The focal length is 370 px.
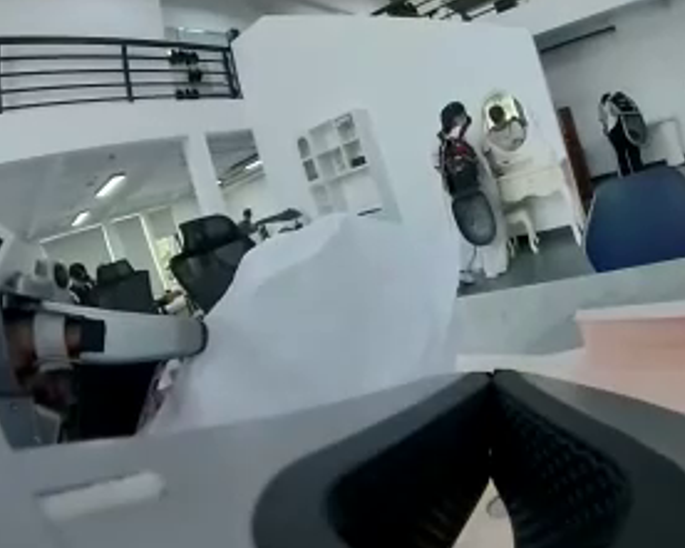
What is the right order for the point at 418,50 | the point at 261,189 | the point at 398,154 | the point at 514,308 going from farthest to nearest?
the point at 261,189 → the point at 398,154 → the point at 418,50 → the point at 514,308

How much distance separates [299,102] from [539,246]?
3298 millimetres

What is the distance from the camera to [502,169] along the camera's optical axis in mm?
3109

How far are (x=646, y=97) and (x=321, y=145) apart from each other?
172.23 inches

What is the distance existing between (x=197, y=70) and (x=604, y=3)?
20.539 ft

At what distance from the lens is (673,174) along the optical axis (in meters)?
0.809

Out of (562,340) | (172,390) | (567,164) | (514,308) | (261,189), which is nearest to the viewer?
(172,390)

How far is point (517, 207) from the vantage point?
3.046m

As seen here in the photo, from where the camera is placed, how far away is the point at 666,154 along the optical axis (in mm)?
3557

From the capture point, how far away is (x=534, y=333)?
1.742 ft

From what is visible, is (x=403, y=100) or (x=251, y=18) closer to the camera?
(x=403, y=100)

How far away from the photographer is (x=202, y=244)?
6.894 ft

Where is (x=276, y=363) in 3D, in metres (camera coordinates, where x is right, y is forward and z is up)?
(-0.047, 0.283, -0.062)

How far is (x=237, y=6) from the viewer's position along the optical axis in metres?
6.321

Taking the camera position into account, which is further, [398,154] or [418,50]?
[398,154]

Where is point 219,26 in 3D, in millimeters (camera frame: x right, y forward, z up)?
(-2563, 6298, 4266)

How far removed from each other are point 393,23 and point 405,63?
0.472m

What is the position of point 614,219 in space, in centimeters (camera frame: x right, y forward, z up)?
(80.3, 92.2, 14.0)

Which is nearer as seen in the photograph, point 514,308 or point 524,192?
point 514,308

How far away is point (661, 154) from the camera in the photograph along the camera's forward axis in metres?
3.599

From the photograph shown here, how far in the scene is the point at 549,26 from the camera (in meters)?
3.421

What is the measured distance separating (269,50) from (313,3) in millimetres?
3163

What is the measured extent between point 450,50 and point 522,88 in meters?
0.835
